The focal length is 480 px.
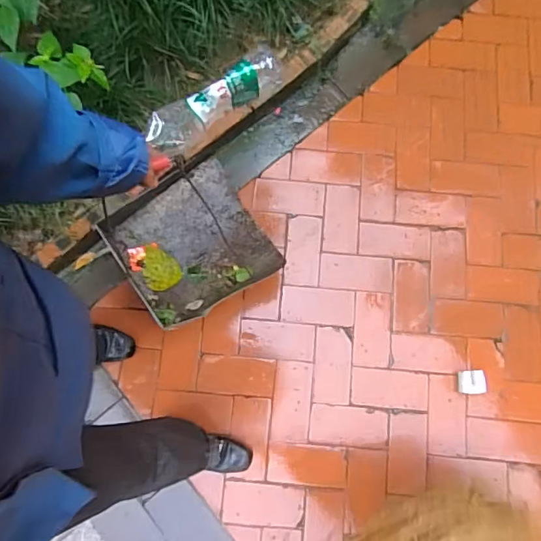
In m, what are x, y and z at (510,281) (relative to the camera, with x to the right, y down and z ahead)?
(0.611, 0.027, 1.236)

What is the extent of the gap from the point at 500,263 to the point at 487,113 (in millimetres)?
419

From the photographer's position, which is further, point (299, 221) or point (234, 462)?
point (299, 221)

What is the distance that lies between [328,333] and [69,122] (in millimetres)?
866

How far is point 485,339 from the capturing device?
47.29 inches

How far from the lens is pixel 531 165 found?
1.304 metres

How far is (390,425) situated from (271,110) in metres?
0.872

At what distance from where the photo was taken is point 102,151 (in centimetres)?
51.8

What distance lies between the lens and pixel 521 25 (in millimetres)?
1363

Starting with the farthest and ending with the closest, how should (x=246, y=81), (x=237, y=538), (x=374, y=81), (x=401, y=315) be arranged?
(x=374, y=81) → (x=401, y=315) → (x=237, y=538) → (x=246, y=81)

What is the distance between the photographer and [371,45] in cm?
137.5

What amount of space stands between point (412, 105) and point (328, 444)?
3.034 ft

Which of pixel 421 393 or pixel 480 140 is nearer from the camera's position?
pixel 421 393

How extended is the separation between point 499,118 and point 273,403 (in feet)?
3.209

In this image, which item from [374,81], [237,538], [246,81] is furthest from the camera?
[374,81]

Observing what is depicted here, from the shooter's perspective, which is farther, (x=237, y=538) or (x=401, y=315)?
(x=401, y=315)

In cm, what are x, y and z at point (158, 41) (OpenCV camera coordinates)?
(-27.5, -56.3, 119.1)

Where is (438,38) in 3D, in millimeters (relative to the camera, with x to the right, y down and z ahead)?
(477, -660, 1376)

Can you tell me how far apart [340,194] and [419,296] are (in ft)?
1.098

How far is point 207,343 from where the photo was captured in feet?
3.984

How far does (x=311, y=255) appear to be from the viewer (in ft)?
4.143

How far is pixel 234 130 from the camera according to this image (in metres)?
1.260

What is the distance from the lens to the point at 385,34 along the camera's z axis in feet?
4.535
